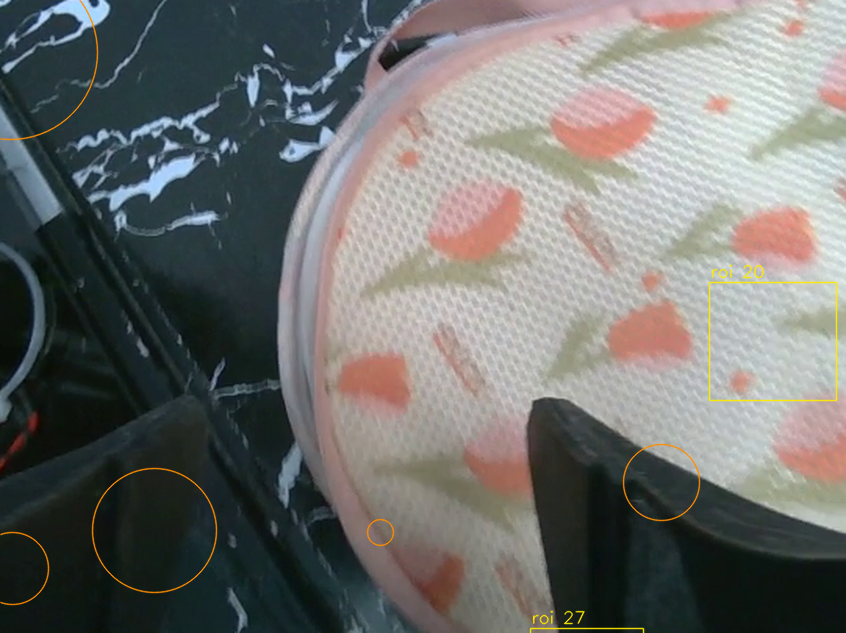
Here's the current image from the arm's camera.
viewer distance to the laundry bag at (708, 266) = 0.191 m
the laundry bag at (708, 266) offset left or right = right: 0.096 m
